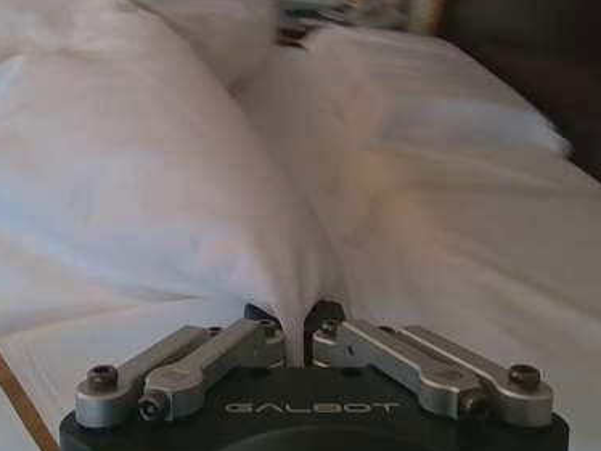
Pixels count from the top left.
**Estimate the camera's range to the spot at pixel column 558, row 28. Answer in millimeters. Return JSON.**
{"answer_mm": 1311}

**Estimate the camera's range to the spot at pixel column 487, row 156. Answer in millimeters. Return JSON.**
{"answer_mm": 1003}

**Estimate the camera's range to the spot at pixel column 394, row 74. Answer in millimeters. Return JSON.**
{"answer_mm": 1389}

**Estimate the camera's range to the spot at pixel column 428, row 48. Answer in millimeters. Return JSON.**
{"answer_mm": 1657}

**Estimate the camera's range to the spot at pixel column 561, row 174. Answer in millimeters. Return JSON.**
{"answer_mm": 973}

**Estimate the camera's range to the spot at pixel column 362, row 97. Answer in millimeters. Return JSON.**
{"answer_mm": 1329}

